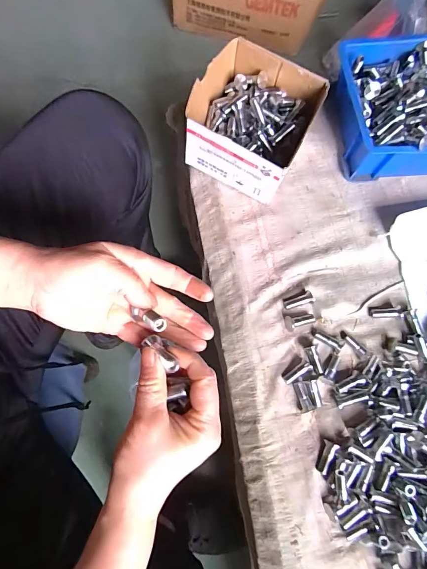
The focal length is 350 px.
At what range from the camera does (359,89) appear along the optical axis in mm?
464

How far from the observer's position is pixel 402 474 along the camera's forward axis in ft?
1.226

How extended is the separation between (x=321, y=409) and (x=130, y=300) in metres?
0.272

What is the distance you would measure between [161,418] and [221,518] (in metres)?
0.458

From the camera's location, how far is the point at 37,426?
410 millimetres

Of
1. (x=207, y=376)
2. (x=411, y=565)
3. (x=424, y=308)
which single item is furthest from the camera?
(x=424, y=308)

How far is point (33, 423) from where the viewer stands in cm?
41.1

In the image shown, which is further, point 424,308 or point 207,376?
point 424,308

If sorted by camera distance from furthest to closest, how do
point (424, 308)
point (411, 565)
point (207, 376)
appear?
1. point (424, 308)
2. point (411, 565)
3. point (207, 376)

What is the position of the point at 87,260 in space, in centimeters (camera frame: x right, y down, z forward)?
(-9.1, -1.7, 25.4)

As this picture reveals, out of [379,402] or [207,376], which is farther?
[379,402]

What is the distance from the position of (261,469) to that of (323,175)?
0.396 meters

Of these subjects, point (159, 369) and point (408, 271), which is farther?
point (408, 271)

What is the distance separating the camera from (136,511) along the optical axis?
231 millimetres

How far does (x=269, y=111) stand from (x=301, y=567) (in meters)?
0.536

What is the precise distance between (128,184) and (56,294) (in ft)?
0.634

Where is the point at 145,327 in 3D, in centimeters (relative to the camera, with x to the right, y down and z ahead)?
(-5.6, 3.7, 29.0)

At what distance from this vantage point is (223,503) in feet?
1.921

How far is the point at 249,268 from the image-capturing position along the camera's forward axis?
44.4 cm

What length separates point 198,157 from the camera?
44.8cm

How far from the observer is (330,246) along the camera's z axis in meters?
0.461

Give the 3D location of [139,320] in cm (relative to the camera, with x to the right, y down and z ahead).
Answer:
(-6.2, 3.1, 29.2)

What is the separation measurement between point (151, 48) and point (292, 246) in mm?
809
